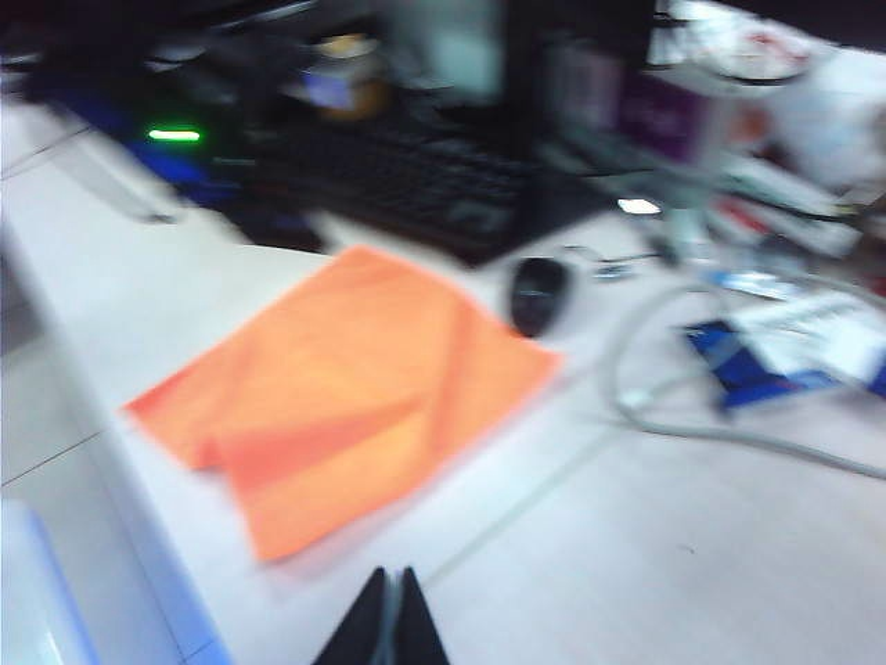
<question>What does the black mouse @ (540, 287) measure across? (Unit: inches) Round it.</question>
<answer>2 inches</answer>
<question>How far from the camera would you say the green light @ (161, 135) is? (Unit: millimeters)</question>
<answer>343 millimeters</answer>
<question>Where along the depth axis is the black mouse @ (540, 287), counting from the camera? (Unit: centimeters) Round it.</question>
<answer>61 centimeters</answer>
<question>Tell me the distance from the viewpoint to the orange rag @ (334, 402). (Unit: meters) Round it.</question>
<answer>0.56 meters</answer>
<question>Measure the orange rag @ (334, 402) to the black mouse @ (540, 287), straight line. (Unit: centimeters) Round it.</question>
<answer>22 centimeters</answer>
